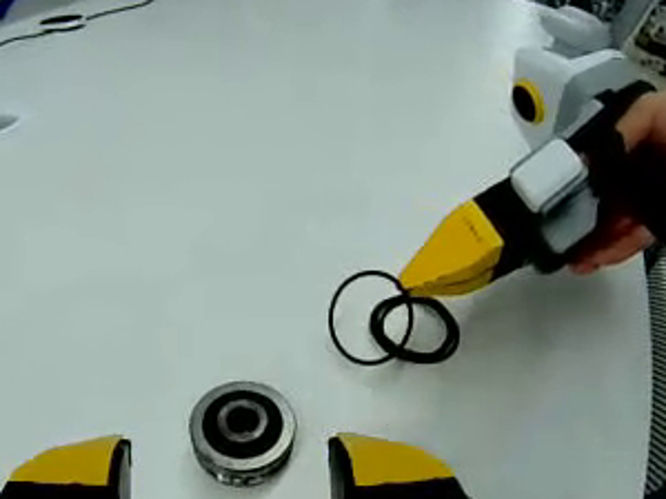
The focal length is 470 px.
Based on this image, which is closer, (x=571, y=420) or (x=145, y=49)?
(x=571, y=420)

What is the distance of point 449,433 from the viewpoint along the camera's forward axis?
200 millimetres

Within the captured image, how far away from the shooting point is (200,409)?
0.574 ft

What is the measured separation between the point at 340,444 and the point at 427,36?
75.8 cm

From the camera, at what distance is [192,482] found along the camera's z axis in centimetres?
16.8

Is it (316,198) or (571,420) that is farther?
(316,198)

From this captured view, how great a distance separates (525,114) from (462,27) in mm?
676

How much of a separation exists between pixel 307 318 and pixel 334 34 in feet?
1.873

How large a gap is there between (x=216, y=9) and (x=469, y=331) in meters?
0.806

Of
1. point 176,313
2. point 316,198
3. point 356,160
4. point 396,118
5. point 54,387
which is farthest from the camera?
point 396,118

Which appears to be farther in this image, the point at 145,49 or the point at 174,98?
the point at 145,49

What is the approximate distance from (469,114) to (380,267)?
0.905 ft

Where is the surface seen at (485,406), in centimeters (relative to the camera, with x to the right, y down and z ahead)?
(7.6, 7.5, 21.1)

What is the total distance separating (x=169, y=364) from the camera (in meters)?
0.210

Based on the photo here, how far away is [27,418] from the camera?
0.172 meters

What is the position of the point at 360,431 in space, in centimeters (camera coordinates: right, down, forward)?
(1.5, 8.0, 19.7)

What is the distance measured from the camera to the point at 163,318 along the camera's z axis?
0.760ft

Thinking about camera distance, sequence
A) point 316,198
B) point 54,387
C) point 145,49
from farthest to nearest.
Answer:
1. point 145,49
2. point 316,198
3. point 54,387

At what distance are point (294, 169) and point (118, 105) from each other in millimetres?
224

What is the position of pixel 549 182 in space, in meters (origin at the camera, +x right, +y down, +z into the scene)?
(0.094, -0.026, 0.185)

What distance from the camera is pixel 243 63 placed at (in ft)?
1.802

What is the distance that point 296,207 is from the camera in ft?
1.042

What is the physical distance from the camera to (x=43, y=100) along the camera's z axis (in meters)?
0.439
